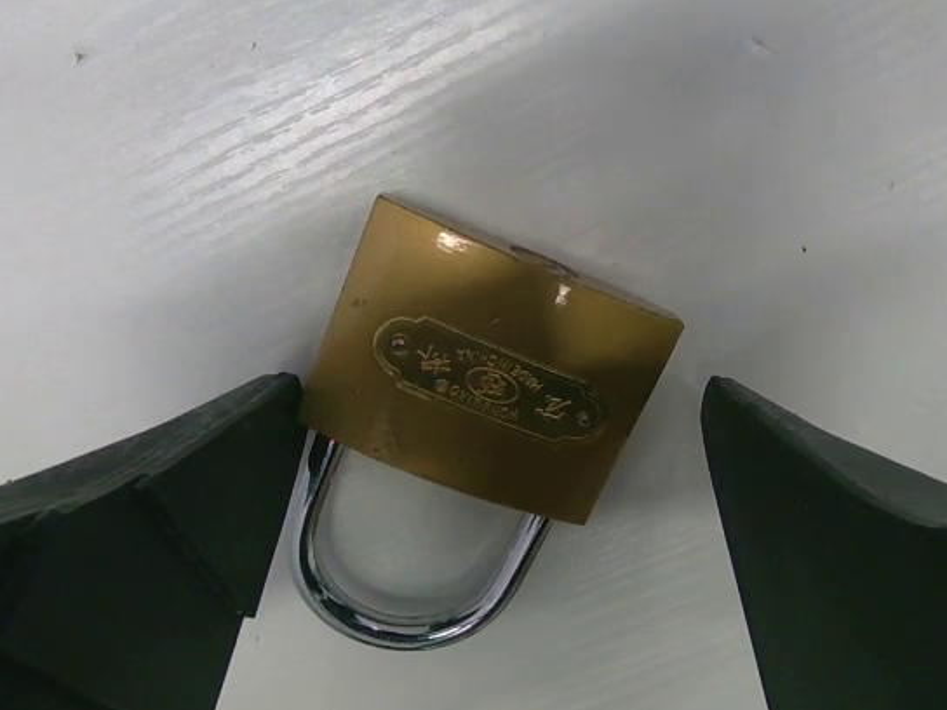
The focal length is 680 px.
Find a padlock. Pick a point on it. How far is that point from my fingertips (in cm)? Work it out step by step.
Where the fingertips would meet: pixel (501, 385), depth ≈ 15.0 cm
Padlock: pixel (483, 369), depth ≈ 13.4 cm
Forward = object depth − fingertip depth = 13.4 − 15.0 = -1.6 cm
Right of the fingertips ≈ -0.3 cm
Down from the fingertips ≈ -0.5 cm
Distance = √(forward² + right² + down²) = √((-1.6)² + (-0.3)² + (-0.5)²) = 1.7 cm
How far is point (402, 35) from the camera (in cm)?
13.4
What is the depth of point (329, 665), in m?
0.172
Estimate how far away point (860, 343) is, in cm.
15.5
